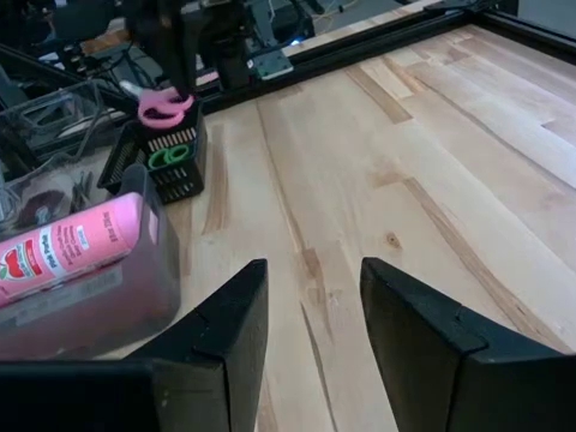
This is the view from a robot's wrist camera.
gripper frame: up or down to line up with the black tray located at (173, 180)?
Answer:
down
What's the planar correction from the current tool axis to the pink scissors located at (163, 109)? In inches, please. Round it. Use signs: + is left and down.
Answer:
5, -1
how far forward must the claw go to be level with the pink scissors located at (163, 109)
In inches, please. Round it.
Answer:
13
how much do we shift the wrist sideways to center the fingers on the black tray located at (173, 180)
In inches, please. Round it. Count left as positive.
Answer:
5
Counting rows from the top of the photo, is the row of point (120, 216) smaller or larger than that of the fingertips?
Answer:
smaller
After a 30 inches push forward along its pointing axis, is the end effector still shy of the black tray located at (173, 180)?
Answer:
no
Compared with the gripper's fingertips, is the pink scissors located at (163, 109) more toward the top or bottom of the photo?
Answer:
top
